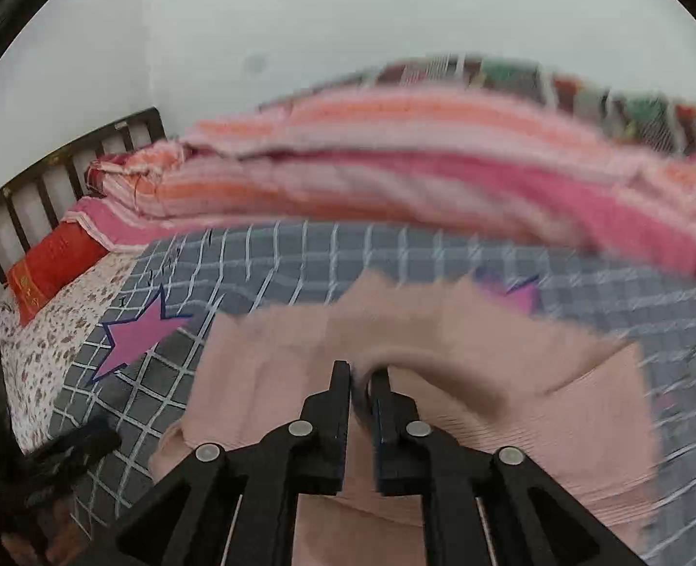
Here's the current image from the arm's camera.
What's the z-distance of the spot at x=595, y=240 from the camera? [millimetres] 281 millimetres
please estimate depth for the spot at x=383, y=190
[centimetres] 38.1 centimetres
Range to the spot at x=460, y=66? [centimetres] 38.4 centimetres
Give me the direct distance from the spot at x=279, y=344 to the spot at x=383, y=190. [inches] 9.4 inches
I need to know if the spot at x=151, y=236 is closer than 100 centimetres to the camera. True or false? true
